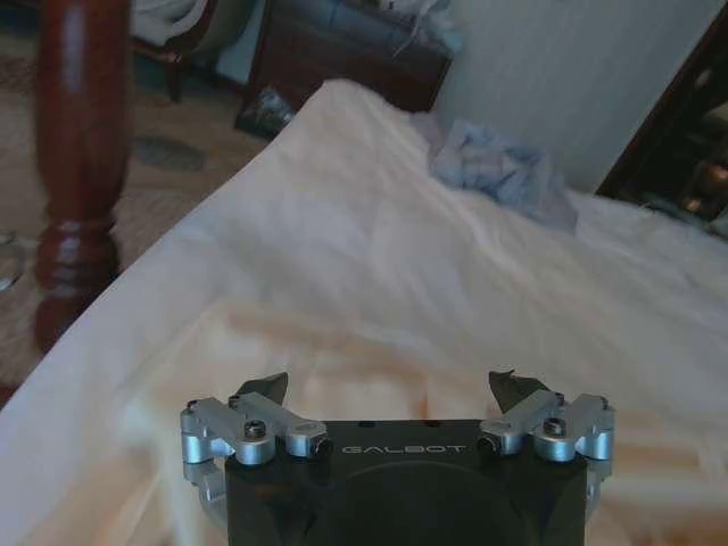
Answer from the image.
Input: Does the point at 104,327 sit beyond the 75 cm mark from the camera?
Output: No
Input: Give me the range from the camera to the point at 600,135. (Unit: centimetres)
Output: Approximately 339 cm
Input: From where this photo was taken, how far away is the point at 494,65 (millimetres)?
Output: Approximately 3170 mm
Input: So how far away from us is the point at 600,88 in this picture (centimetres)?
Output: Approximately 322 cm
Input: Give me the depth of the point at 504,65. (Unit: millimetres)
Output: Approximately 3168 mm
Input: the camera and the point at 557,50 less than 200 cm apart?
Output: No
